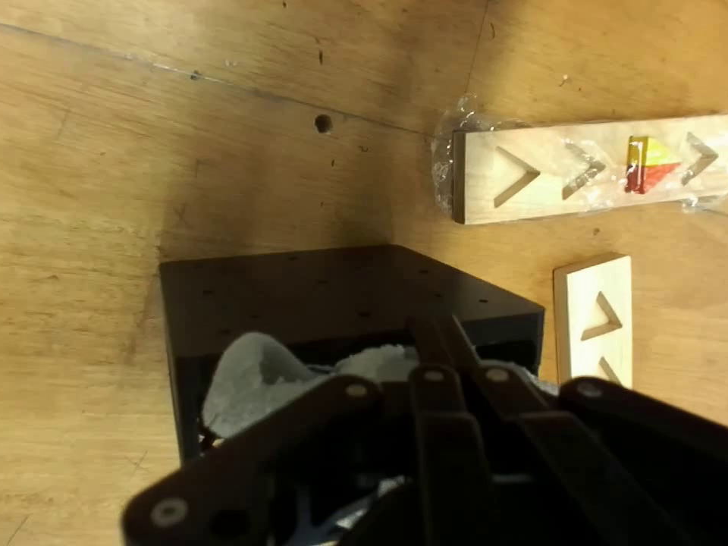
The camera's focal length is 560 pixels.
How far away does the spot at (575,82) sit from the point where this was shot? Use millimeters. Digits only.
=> 351
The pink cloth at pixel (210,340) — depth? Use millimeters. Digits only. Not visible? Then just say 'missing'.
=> missing
